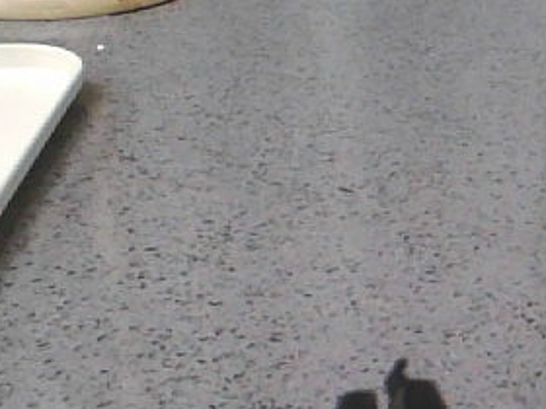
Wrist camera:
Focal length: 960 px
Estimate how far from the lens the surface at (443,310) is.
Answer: 0.267 m
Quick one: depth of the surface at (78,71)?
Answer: 0.406 m
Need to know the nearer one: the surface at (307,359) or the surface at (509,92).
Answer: the surface at (307,359)
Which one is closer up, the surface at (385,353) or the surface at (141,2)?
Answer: the surface at (385,353)
